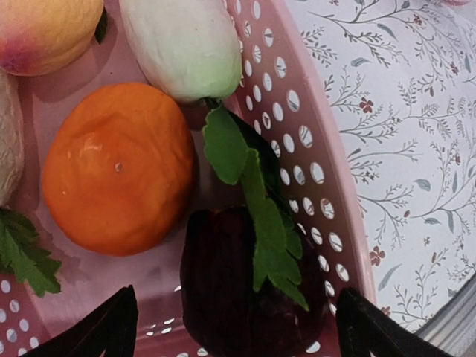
### The gripper should point straight at the yellow fruit at (x=45, y=33). How far must it move in each in-plane direction?
left 9.5 cm / up 11.3 cm

### Which way and how far, horizontally and vertically, to line the fingers up with the dark red fruit at (x=235, y=321)?
left 0.1 cm / down 0.4 cm

### Ignoring left-right and up-down, how far ahead of the fingers along the tool axis is the yellow fruit at (x=45, y=33)?
approximately 4.7 cm

### Is the pink basket at (x=280, y=98) positioned less than 3.7 cm from the arm's fingertips? Write 1 for yes and 0 for no.
0

### how far away is the dark red fruit at (x=235, y=321) from the camera in this shot
approximately 8.9 cm

